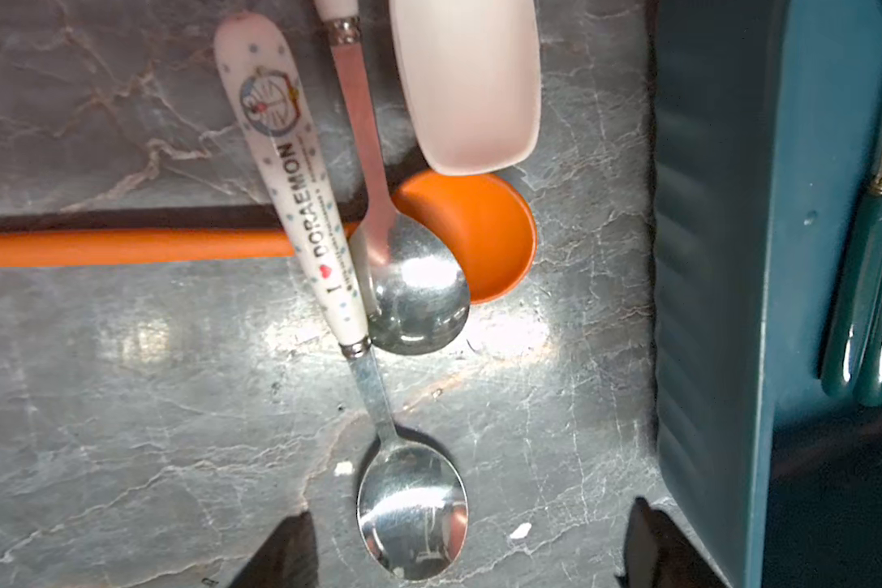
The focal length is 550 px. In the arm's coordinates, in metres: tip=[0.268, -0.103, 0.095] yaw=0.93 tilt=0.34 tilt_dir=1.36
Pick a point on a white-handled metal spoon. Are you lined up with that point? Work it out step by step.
White-handled metal spoon: at (418, 280)
Going straight down, the gripper lands at: (399, 332)
Error right in the picture ≈ 0.005 m
Error up in the picture ≈ 0.016 m
Picture right, in the arm's axes = (cos(yaw), sin(yaw)) = (cos(0.93), sin(0.93)) = (0.598, 0.802)
Picture up, in the arm's axes = (-sin(yaw), cos(yaw)) = (-0.802, 0.598)
Move = error right × picture right + error up × picture up = 0.005 × (0.598, 0.802) + 0.016 × (-0.802, 0.598) = (-0.010, 0.014) m
Goal = tip + move = (0.268, -0.103) + (-0.010, 0.014) = (0.258, -0.089) m
Length of the move = √((-0.010)² + 0.014²) = 0.017 m
Lined up (within 0.02 m)? 0.017 < 0.02, so yes
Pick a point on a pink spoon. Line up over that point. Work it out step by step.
Pink spoon: at (464, 35)
Going straight down, the gripper lands at: (399, 332)
Error right in the picture ≈ 0.020 m
Error up in the picture ≈ 0.077 m
Picture right, in the arm's axes = (cos(yaw), sin(yaw)) = (cos(0.93), sin(0.93)) = (0.598, 0.802)
Picture up, in the arm's axes = (-sin(yaw), cos(yaw)) = (-0.802, 0.598)
Move = error right × picture right + error up × picture up = 0.020 × (0.598, 0.802) + 0.077 × (-0.802, 0.598) = (-0.050, 0.062) m
Goal = tip + move = (0.268, -0.103) + (-0.050, 0.062) = (0.218, -0.041) m
Length of the move = √((-0.050)² + 0.062²) = 0.080 m
Already lined up (within 0.02 m)? 0.080 ≥ 0.02, so no
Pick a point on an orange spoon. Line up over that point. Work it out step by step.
Orange spoon: at (37, 245)
Going straight down, the gripper lands at: (399, 332)
Error right in the picture ≈ -0.085 m
Error up in the picture ≈ 0.033 m
Picture right, in the arm's axes = (cos(yaw), sin(yaw)) = (cos(0.93), sin(0.93)) = (0.598, 0.802)
Picture up, in the arm's axes = (-sin(yaw), cos(yaw)) = (-0.802, 0.598)
Move = error right × picture right + error up × picture up = -0.085 × (0.598, 0.802) + 0.033 × (-0.802, 0.598) = (-0.077, -0.048) m
Goal = tip + move = (0.268, -0.103) + (-0.077, -0.048) = (0.191, -0.151) m
Length of the move = √((-0.077)² + (-0.048)²) = 0.091 m
Already lined up (within 0.02 m)? 0.091 ≥ 0.02, so no
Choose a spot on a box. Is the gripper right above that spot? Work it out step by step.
Box: at (713, 252)
Going straight down, the gripper lands at: (399, 332)
Error right in the picture ≈ 0.079 m
Error up in the picture ≈ 0.026 m
Picture right, in the arm's axes = (cos(yaw), sin(yaw)) = (cos(0.93), sin(0.93)) = (0.598, 0.802)
Picture up, in the arm's axes = (-sin(yaw), cos(yaw)) = (-0.802, 0.598)
Move = error right × picture right + error up × picture up = 0.079 × (0.598, 0.802) + 0.026 × (-0.802, 0.598) = (0.026, 0.079) m
Goal = tip + move = (0.268, -0.103) + (0.026, 0.079) = (0.294, -0.024) m
Length of the move = √(0.026² + 0.079²) = 0.083 m
Lined up (within 0.02 m)? 0.083 ≥ 0.02, so no
